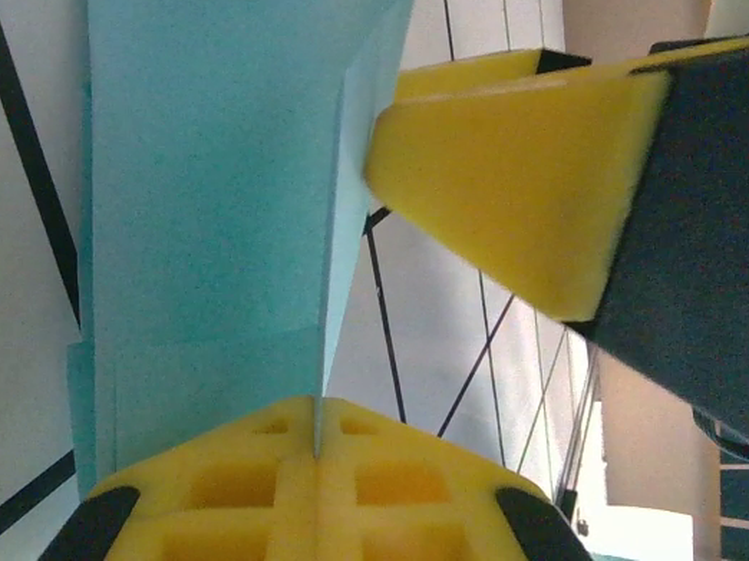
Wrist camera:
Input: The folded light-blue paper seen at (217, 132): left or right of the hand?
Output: Left!
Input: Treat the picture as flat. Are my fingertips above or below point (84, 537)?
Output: The fingertips appear above point (84, 537) in the picture.
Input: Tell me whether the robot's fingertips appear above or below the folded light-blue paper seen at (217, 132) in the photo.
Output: The robot's fingertips appear below the folded light-blue paper seen at (217, 132) in the photo.
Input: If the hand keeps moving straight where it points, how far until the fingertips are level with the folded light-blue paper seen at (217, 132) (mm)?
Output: 48mm along the approach axis.
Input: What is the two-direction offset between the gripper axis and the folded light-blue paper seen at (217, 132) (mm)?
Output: It's 19mm left and 35mm up.
